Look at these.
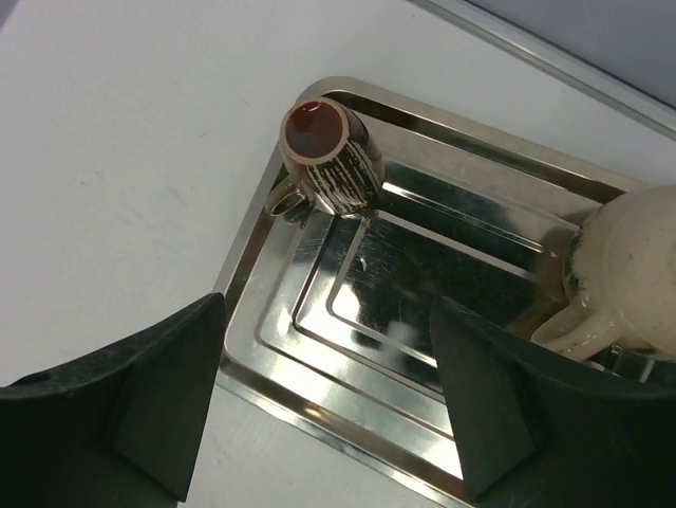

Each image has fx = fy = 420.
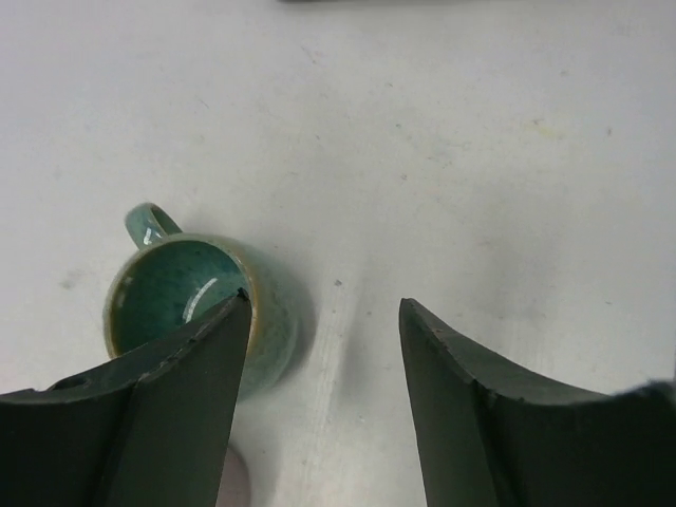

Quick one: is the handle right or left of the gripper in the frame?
Left.
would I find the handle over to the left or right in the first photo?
Right.
